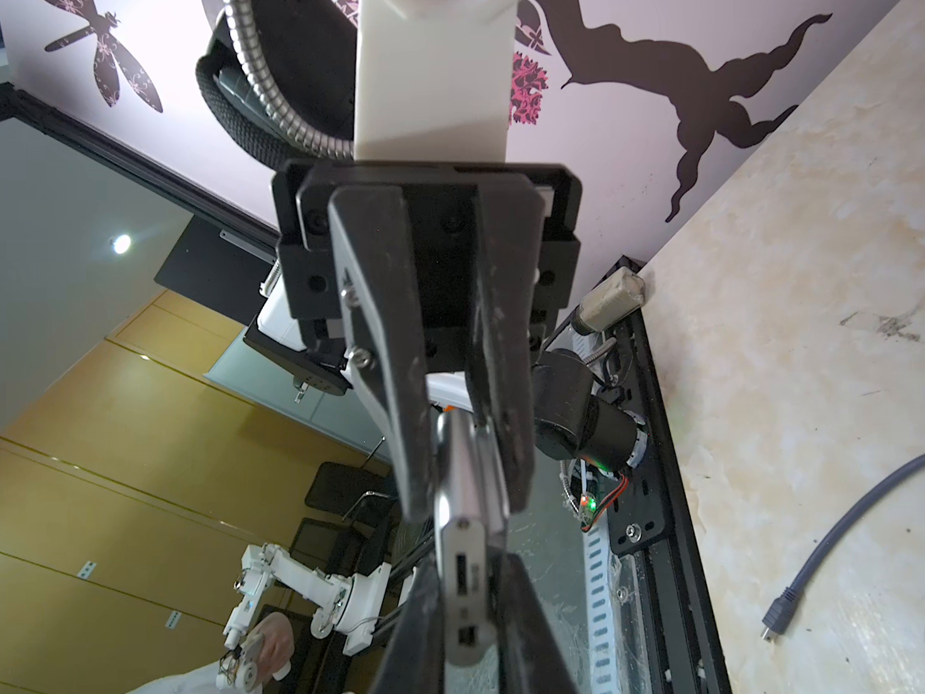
Prompt: to get to the small plug, which way does the gripper go and how far on each axis
Response: 18.8 cm to the right / 16.9 cm down / 10.3 cm forward

